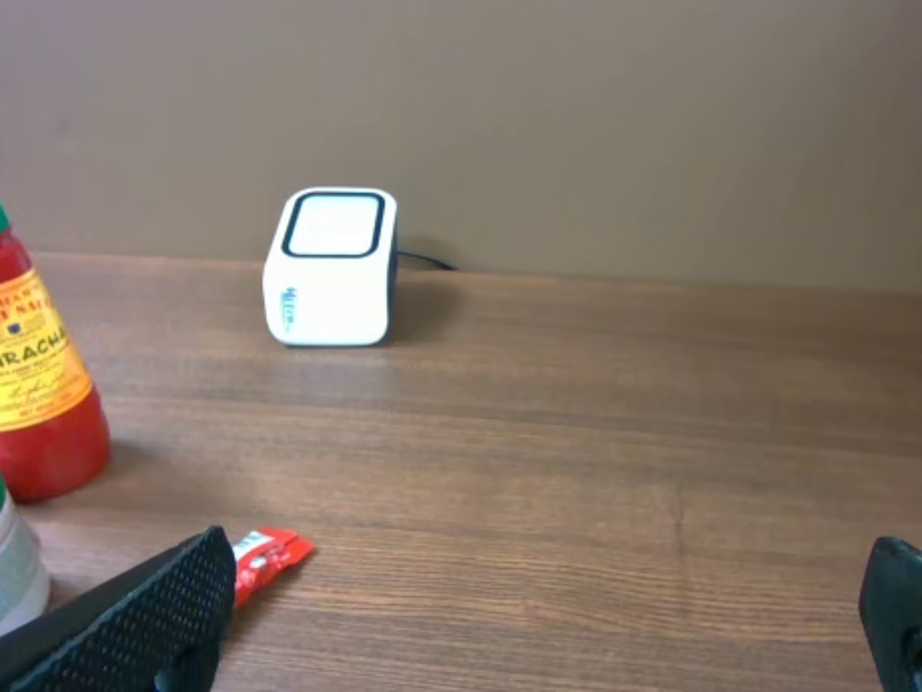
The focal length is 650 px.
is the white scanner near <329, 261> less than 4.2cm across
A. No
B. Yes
A.
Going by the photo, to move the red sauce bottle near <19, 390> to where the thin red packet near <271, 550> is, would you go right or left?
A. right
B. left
A.
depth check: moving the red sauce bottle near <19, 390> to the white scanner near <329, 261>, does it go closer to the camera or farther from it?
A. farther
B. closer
A.
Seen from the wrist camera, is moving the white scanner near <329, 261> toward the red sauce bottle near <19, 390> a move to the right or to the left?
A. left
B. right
A.
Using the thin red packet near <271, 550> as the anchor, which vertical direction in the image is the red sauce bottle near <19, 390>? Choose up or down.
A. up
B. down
A.
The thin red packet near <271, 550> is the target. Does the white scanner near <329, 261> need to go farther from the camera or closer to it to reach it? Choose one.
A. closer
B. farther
A.
